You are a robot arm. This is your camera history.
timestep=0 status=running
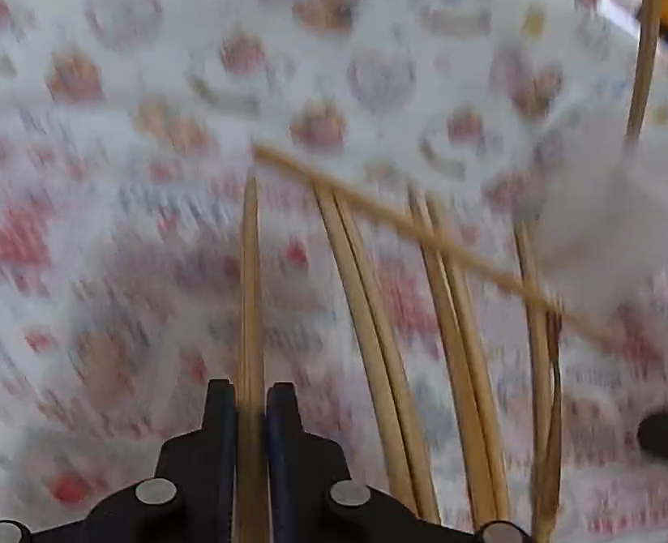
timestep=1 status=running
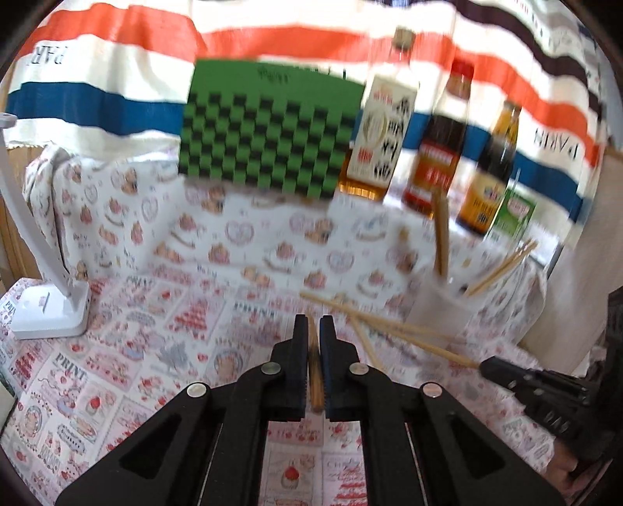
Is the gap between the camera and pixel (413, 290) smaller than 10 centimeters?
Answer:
No
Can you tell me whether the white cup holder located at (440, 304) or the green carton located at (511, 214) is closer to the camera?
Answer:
The white cup holder
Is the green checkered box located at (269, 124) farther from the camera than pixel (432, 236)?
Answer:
No
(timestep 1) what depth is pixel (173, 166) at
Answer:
24 centimeters
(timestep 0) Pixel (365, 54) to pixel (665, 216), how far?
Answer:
17 centimeters
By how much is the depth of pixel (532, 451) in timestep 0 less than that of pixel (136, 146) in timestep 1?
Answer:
5 centimeters
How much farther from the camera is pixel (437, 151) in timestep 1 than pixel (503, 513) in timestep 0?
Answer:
10 centimeters
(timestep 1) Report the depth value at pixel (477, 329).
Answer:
35 centimeters
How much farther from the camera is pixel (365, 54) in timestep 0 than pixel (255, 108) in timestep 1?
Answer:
4 centimeters
